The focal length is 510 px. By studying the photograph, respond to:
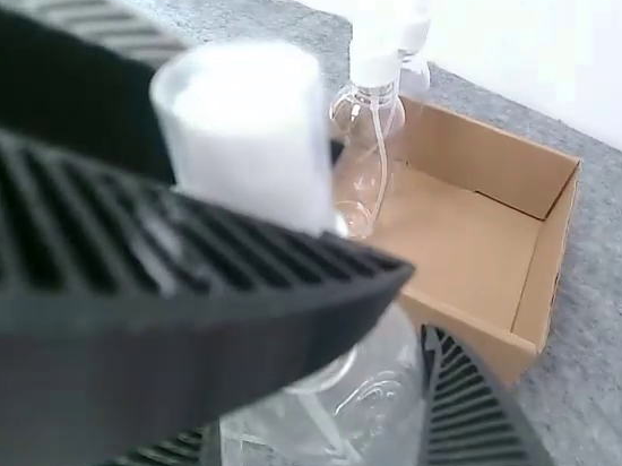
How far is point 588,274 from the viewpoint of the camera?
13.23 inches

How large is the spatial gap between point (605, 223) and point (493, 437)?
33.4 centimetres

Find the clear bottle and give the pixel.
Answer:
(355,380)

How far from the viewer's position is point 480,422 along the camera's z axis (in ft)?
0.296

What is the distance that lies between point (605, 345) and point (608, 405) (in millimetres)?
39

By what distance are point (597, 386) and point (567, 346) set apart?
2.6cm

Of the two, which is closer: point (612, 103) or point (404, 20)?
point (404, 20)

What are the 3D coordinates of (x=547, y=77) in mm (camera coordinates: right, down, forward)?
(229, -151, 486)

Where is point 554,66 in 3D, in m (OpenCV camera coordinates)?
(0.232, -0.159, 0.477)

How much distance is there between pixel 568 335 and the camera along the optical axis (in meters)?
0.306

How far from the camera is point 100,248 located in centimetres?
4.9

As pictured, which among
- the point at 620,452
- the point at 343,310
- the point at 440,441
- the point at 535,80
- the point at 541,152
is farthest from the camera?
the point at 535,80

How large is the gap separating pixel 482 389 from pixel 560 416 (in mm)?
214

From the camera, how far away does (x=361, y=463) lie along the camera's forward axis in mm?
110

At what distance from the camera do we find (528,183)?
1.257ft

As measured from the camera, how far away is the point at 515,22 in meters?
0.476

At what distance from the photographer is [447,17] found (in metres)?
0.511

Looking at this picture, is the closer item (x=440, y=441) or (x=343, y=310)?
(x=343, y=310)
